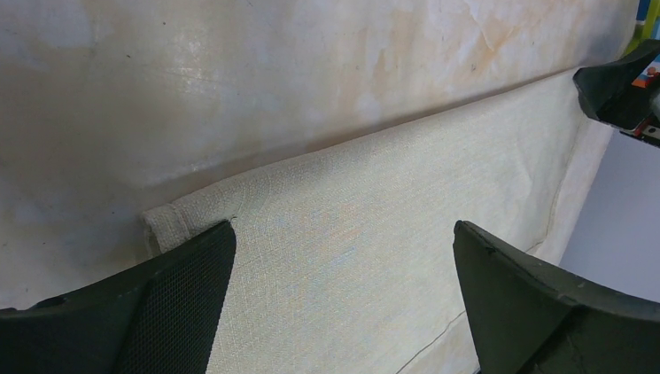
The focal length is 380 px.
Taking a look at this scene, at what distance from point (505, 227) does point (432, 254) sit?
0.148 metres

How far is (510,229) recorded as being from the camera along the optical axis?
1.367ft

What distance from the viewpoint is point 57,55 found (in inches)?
3.83

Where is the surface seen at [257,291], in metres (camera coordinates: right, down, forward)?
(-0.033, 0.048, 0.178)

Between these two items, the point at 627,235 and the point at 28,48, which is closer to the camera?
the point at 28,48

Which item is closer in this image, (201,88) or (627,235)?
(201,88)

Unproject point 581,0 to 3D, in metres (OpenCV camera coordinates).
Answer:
(0.219, -0.162, 0.320)

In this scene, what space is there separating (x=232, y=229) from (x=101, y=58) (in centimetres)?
7.3

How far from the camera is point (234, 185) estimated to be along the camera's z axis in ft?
0.479

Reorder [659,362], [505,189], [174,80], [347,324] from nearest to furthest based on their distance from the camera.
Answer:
[659,362], [174,80], [347,324], [505,189]

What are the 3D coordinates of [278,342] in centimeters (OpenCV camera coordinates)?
(-2.7, 8.3, 20.5)

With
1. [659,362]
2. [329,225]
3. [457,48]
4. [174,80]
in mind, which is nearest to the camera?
[659,362]

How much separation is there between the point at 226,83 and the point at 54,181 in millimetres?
58

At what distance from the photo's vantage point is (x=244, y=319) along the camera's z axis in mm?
180

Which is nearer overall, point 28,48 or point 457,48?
point 28,48

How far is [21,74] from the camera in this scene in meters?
0.094

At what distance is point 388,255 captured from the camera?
0.821 ft

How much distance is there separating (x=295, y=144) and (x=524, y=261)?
0.322 ft

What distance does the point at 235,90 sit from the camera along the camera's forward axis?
0.134 m

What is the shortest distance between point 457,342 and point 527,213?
17.4 cm

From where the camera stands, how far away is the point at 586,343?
66 millimetres

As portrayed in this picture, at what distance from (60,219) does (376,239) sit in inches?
6.40

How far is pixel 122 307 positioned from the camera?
0.252 ft
